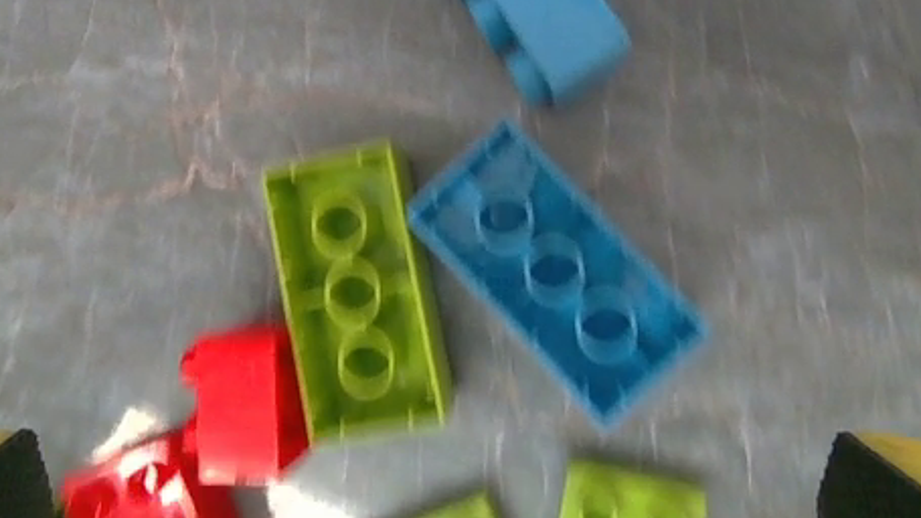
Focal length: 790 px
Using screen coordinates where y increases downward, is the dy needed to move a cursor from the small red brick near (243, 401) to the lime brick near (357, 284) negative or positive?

Negative

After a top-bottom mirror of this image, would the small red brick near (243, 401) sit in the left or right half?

Left

